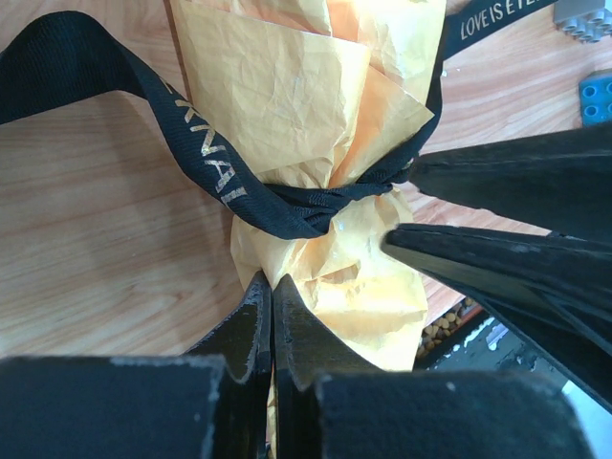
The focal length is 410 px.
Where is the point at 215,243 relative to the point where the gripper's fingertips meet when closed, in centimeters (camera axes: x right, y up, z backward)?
(-2.2, 1.4, -0.6)

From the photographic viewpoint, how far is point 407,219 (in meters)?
0.154

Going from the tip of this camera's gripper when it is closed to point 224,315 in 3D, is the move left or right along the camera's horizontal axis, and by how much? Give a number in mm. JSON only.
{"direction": "left", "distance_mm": 20}

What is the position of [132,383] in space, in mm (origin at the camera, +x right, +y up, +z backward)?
(-14, -12, -32)

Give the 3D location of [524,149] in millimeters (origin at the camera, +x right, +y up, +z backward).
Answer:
(47, 17, -93)

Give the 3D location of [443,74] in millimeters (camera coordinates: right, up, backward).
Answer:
(77, 87, -238)

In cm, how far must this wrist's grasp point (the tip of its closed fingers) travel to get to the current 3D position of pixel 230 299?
2.3

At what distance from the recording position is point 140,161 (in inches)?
5.32

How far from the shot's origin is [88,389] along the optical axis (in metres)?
0.031

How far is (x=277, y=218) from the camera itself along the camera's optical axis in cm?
11.3

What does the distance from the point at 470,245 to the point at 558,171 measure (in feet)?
0.077

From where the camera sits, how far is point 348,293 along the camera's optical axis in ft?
0.507

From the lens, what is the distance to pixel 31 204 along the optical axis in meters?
0.116

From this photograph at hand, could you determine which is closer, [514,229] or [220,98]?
[220,98]

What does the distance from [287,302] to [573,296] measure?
64mm

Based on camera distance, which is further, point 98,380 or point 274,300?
point 274,300

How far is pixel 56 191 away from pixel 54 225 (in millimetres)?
10

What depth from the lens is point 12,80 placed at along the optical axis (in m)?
0.104

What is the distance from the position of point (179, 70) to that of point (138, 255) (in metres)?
0.066

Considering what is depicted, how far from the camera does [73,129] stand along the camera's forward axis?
0.122 m

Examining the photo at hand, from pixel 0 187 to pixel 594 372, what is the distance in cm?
16.7

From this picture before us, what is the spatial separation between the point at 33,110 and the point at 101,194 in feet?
0.100

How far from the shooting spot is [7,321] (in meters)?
0.114

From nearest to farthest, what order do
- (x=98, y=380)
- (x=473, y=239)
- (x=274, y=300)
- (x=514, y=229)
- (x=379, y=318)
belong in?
(x=98, y=380)
(x=473, y=239)
(x=274, y=300)
(x=379, y=318)
(x=514, y=229)

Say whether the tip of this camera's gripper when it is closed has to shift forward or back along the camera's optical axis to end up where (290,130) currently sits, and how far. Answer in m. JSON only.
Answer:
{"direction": "back", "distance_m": 0.033}

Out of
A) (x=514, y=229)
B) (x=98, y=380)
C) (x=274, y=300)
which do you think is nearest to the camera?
(x=98, y=380)

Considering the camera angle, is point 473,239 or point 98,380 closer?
point 98,380
